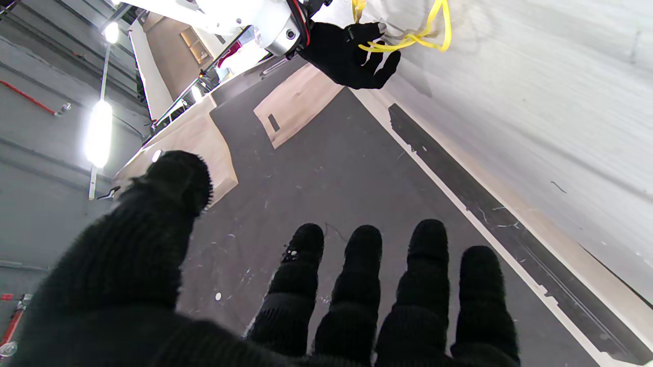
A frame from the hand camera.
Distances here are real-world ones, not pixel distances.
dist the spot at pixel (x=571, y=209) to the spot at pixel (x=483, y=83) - 18.4 cm
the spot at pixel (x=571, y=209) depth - 32.2 cm
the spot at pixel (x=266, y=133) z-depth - 89.2 cm
